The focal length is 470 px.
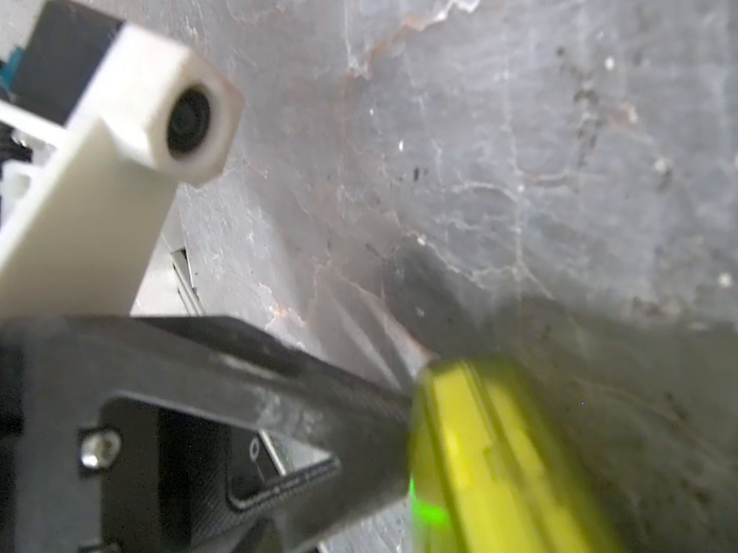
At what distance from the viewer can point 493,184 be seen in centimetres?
9.0

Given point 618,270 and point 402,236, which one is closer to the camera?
point 618,270

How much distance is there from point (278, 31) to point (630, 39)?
0.128 m

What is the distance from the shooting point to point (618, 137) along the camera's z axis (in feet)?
0.215

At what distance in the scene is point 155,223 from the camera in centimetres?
13.9

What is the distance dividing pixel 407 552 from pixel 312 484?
3.35 inches

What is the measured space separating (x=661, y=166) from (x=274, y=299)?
20.3 centimetres

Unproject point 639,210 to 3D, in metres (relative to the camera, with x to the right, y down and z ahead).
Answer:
(0.040, -0.009, 0.065)

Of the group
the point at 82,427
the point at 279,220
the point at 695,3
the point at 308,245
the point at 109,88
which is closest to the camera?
the point at 695,3

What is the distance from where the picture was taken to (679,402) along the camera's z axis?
66 mm

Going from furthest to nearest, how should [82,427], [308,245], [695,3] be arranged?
[308,245] → [82,427] → [695,3]

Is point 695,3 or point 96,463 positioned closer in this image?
point 695,3

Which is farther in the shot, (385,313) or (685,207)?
(385,313)

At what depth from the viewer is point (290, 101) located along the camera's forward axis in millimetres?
165

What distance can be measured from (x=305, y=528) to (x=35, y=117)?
0.114 meters

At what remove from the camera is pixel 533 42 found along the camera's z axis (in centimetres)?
7.5

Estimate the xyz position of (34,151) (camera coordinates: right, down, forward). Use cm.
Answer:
(-9.1, -3.2, 14.3)

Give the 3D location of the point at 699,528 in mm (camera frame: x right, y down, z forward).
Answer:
(52, 37, 68)

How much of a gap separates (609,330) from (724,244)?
2.3 centimetres

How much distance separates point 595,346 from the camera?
78 mm

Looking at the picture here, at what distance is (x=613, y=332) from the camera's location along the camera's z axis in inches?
2.91

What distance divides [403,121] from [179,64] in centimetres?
5.7

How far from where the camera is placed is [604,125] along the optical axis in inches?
2.65
